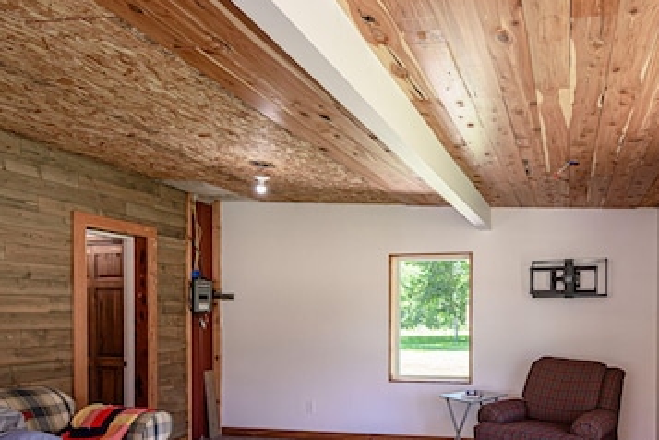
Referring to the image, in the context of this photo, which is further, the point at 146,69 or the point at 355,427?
the point at 355,427

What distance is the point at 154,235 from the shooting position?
5.48 m

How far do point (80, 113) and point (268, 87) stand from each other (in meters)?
1.43

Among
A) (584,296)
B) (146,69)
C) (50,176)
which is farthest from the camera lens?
(584,296)

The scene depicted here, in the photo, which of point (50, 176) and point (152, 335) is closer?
point (50, 176)

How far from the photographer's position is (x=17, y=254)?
4.17 metres

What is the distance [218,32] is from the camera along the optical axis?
7.14ft

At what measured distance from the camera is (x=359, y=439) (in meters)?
5.82

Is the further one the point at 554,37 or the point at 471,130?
the point at 471,130

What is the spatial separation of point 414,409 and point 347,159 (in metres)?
2.90

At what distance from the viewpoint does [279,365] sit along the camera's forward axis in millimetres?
6172

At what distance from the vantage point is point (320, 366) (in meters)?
6.05

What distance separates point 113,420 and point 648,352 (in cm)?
429

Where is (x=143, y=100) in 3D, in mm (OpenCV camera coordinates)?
(-912, -576, 3265)

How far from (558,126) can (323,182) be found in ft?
7.59

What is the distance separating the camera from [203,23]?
214 cm

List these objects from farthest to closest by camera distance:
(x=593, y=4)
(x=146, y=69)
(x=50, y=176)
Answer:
(x=50, y=176) > (x=146, y=69) > (x=593, y=4)

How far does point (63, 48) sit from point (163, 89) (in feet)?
1.63

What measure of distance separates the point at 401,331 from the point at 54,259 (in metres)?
3.09

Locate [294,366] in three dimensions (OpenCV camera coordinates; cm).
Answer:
(-34, 145, 612)

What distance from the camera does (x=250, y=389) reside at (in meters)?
6.23

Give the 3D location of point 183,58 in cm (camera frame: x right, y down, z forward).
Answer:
(-55, -61, 252)

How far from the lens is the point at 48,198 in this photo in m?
4.43
